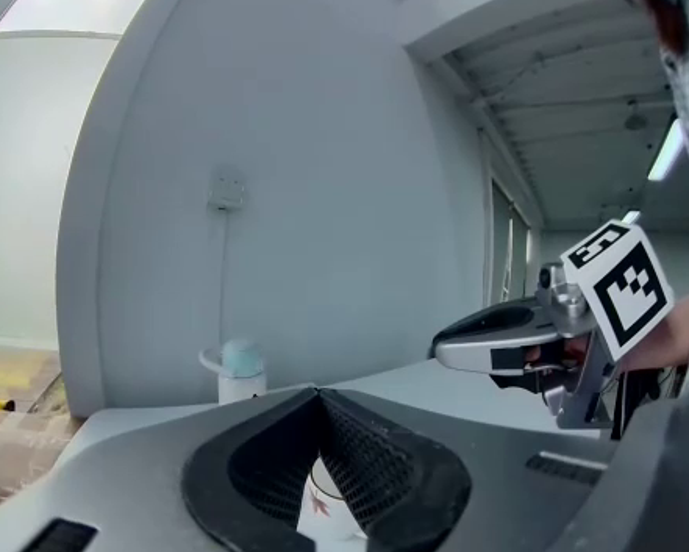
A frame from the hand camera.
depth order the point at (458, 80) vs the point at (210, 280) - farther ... point at (458, 80)
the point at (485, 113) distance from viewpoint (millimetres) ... 1616
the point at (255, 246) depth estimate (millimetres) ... 574
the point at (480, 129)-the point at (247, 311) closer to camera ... point at (247, 311)
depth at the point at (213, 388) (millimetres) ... 500
